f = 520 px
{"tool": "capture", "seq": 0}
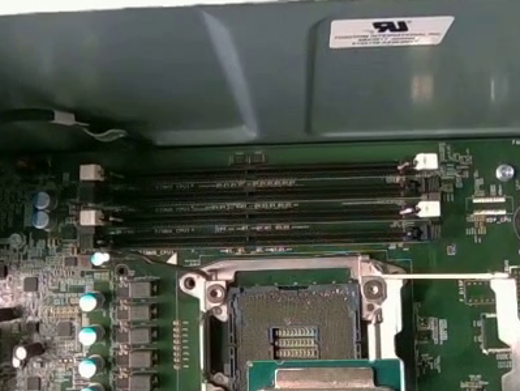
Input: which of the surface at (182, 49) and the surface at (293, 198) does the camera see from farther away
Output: the surface at (293, 198)
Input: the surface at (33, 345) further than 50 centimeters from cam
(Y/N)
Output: N
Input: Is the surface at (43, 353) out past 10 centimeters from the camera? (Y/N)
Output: Y
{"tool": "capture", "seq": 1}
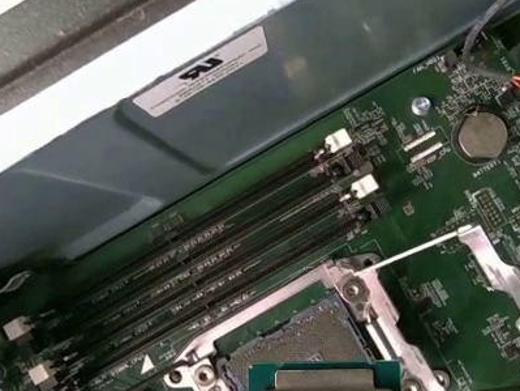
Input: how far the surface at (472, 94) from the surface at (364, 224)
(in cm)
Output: 7.4 centimeters
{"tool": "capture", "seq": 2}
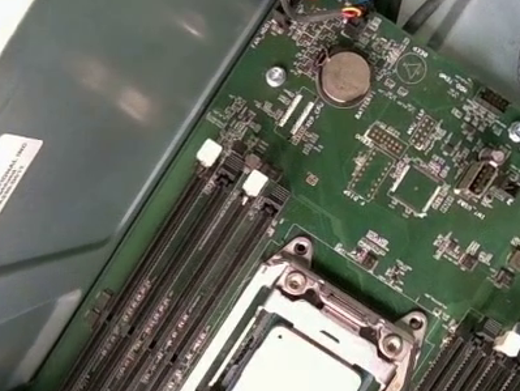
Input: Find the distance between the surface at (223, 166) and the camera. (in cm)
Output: 19.3 centimeters
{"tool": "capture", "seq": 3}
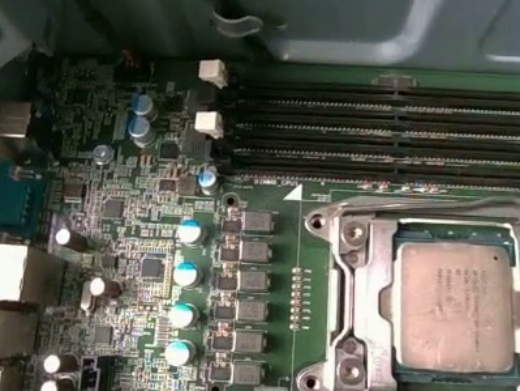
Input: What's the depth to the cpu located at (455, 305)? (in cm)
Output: 16.8 centimeters
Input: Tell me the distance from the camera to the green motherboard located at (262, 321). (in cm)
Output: 17.3 centimeters
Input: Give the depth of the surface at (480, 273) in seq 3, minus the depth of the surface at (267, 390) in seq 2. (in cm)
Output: -3.2 centimeters
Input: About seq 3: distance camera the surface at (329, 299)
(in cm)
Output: 17.6 centimeters
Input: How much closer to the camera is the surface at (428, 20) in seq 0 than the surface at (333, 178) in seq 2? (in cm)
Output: 8.3 centimeters
